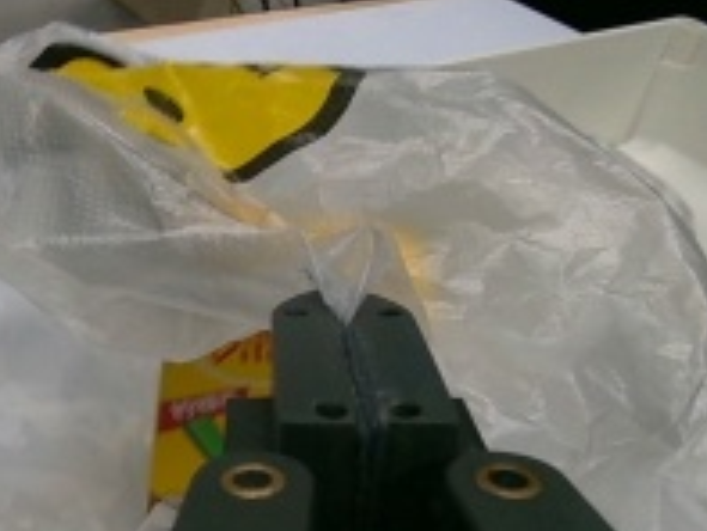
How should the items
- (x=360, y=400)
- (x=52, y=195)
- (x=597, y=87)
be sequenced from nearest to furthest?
(x=360, y=400) → (x=52, y=195) → (x=597, y=87)

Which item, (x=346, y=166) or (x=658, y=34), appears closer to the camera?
(x=346, y=166)

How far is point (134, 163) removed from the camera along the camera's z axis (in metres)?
0.148

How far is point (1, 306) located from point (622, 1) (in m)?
1.189

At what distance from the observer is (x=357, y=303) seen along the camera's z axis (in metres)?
0.122

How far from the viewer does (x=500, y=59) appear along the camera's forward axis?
421 mm

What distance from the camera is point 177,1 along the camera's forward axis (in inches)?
74.31

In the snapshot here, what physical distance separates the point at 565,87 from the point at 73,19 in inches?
68.69

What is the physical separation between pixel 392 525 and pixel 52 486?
7.62 inches

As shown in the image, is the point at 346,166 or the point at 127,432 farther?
the point at 127,432

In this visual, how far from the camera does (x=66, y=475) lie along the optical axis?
244 mm

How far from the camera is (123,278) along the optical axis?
15.0 cm

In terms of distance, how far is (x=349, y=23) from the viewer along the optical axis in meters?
0.636

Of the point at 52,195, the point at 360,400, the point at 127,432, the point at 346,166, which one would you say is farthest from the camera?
the point at 127,432

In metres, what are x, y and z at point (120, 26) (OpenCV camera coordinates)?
(-0.594, -0.604, 1.949)

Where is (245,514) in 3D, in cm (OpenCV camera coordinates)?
(-0.9, 2.2, 6.5)

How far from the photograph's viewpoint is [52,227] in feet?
0.480

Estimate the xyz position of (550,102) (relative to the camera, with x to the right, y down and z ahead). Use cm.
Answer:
(11.2, -9.4, 47.5)

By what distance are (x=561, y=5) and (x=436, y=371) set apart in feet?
4.476

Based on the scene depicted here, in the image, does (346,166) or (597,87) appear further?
(597,87)

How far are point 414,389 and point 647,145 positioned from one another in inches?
20.31

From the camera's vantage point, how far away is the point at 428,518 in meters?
0.081

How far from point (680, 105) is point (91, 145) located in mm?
483
